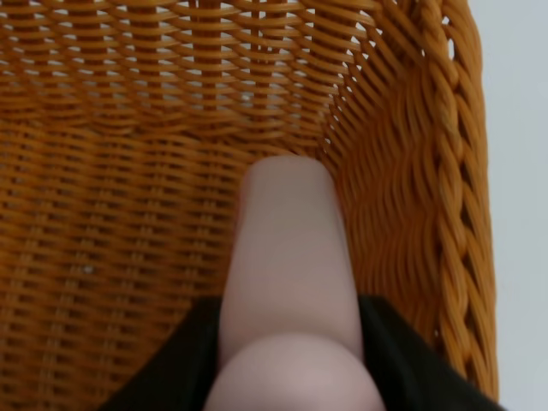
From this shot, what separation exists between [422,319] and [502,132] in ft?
0.461

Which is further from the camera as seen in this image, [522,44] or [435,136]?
[522,44]

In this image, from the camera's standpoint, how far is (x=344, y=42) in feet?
0.599

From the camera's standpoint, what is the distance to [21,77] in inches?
8.40

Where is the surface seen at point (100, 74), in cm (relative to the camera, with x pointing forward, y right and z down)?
(20.9, -7.0, -5.2)

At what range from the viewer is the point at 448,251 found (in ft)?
0.420

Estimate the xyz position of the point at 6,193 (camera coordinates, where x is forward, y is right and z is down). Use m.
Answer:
(0.220, -0.113, -0.005)

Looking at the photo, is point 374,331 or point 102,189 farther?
point 102,189

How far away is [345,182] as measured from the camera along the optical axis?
0.201m

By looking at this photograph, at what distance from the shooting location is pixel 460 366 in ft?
0.387

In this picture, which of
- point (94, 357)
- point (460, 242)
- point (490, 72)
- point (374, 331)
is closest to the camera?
point (374, 331)

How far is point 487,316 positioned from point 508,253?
105mm

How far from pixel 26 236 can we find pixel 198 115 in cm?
8.5

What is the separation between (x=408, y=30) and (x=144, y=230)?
126mm

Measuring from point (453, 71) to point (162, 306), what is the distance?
134mm

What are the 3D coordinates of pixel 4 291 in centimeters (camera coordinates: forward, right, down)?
(20.5, -10.6, 3.3)

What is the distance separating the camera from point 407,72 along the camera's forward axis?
16.3 cm

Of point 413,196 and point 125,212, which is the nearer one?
point 413,196

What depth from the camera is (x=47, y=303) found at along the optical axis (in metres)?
0.204

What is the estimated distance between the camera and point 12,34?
19.6 cm

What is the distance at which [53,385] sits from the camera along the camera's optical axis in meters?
0.194

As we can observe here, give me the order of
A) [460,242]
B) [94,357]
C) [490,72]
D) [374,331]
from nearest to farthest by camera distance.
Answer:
[374,331], [460,242], [94,357], [490,72]

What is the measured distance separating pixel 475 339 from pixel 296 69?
0.117 meters
